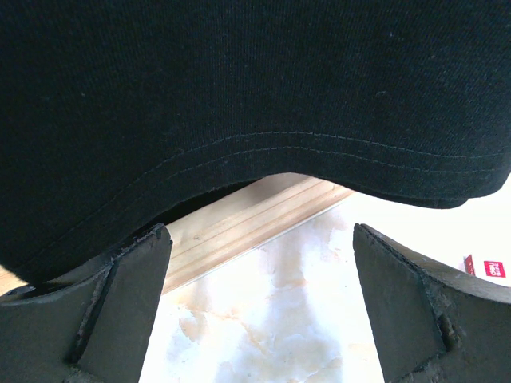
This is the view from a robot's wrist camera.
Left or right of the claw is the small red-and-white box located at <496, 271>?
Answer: right
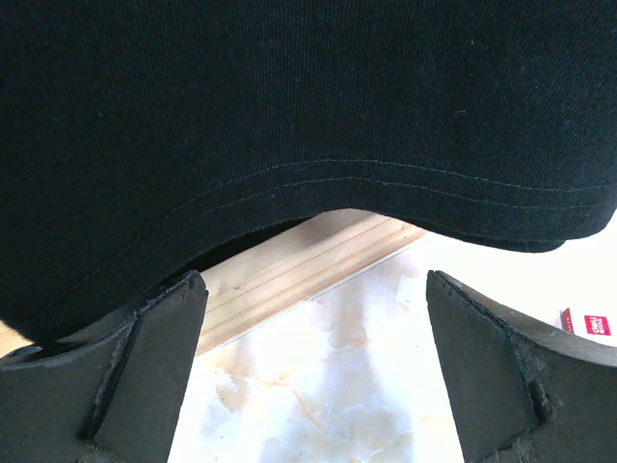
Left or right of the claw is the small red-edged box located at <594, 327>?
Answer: right
